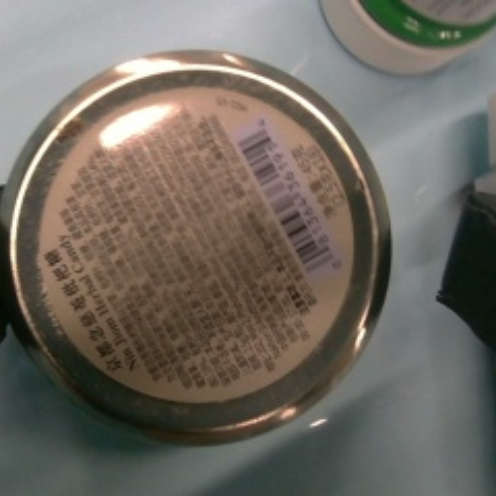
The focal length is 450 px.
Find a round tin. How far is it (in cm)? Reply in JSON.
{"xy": [195, 213], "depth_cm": 7.9}
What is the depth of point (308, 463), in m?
0.10
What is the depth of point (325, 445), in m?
0.10
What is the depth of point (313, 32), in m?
0.11
